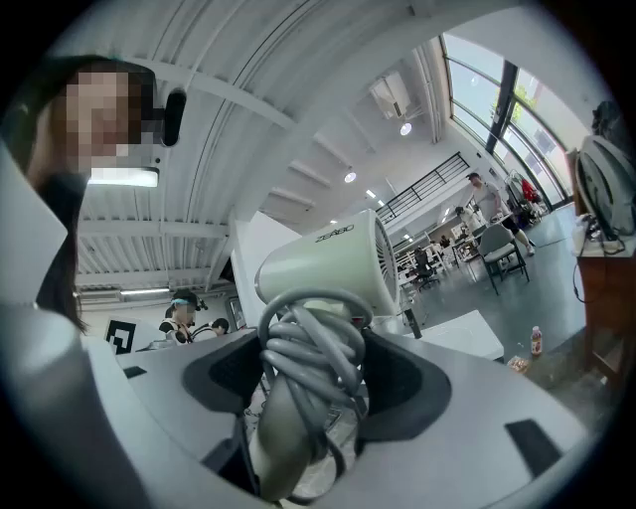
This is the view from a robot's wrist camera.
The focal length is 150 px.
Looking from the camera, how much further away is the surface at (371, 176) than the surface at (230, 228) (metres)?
4.21m
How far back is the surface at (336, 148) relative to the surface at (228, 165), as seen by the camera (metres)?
3.69m
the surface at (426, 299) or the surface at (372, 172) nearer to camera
the surface at (426, 299)
